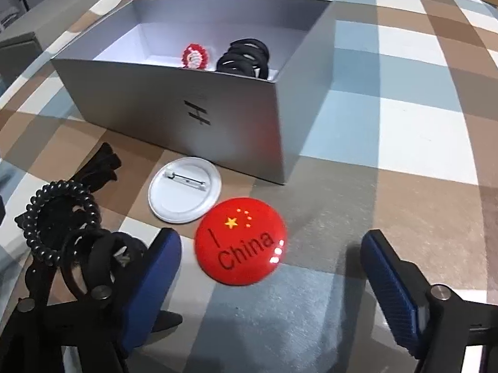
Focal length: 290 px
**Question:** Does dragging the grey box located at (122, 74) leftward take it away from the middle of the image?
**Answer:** Yes.

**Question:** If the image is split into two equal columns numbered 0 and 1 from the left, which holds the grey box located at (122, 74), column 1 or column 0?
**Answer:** Column 0.

